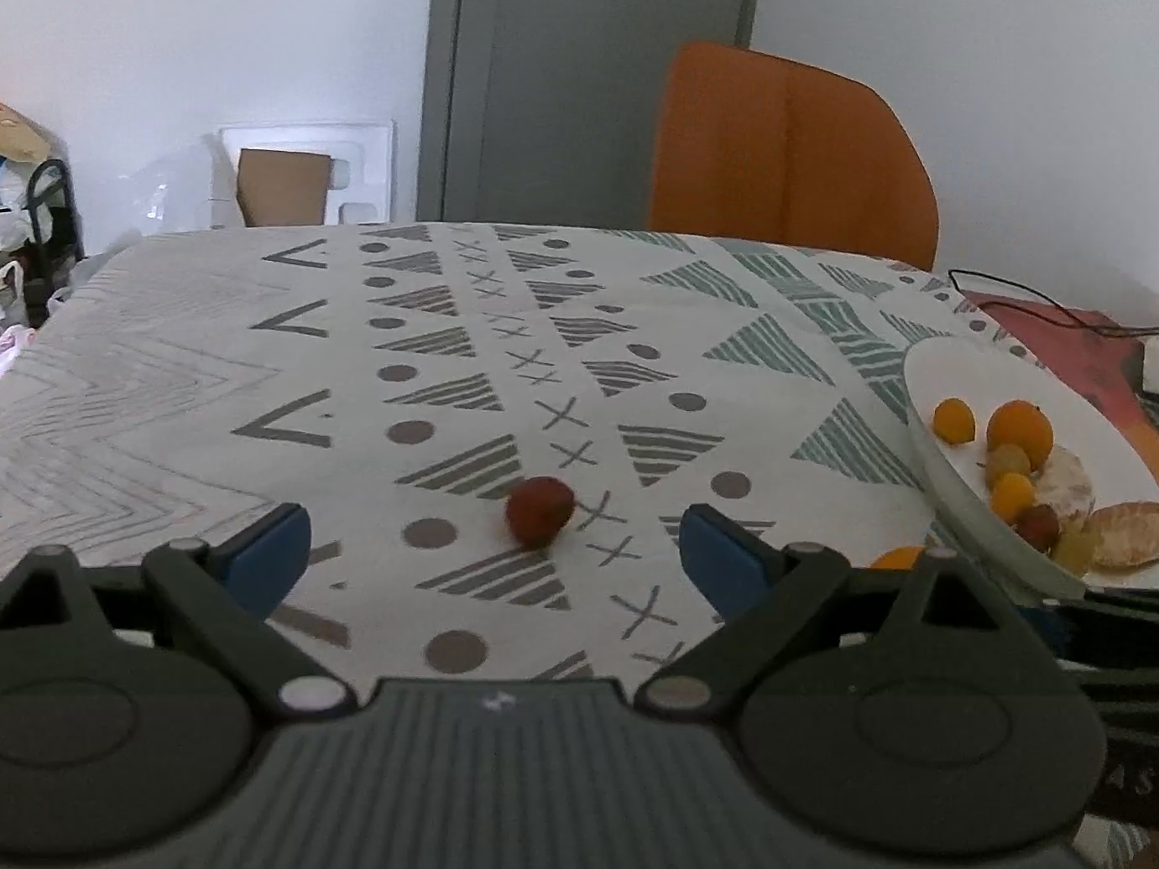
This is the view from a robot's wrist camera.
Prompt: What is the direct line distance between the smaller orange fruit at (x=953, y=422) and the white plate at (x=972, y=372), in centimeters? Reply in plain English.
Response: The Euclidean distance from the smaller orange fruit at (x=953, y=422) to the white plate at (x=972, y=372) measures 5.8 cm.

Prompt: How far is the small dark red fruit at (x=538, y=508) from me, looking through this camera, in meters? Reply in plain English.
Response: The depth of the small dark red fruit at (x=538, y=508) is 0.207 m.

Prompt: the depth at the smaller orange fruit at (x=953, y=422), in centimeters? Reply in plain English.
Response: In camera coordinates, the smaller orange fruit at (x=953, y=422) has a depth of 26.7 cm.

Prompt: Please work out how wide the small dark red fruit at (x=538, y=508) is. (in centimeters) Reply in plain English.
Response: The true width of the small dark red fruit at (x=538, y=508) is 2.2 cm.

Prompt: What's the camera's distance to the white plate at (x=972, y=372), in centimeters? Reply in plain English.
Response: The estimated depth of the white plate at (x=972, y=372) from the camera is 29.7 cm.

